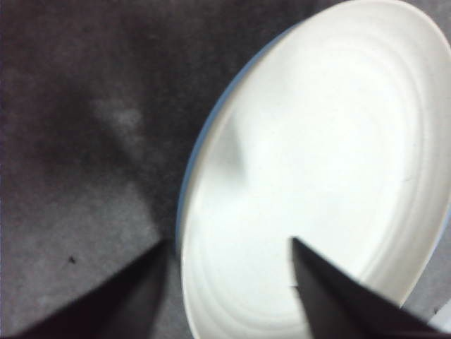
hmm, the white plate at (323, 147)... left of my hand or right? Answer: right
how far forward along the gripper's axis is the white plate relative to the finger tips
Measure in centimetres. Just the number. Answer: 6.8
